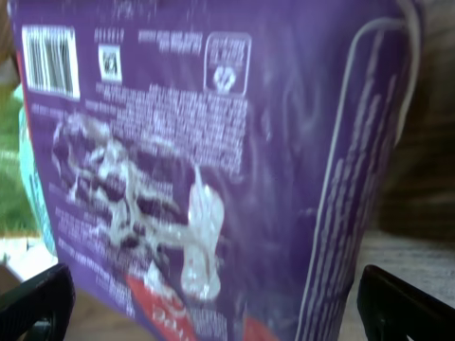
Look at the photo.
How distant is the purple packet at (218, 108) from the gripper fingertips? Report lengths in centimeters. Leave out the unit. 5.6
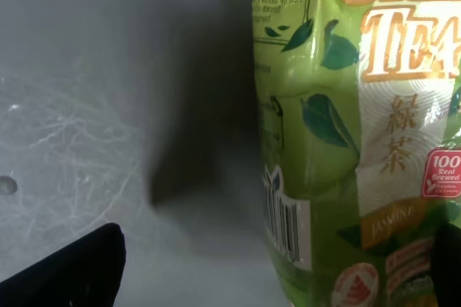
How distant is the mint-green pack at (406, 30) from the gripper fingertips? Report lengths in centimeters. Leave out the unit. 6.7
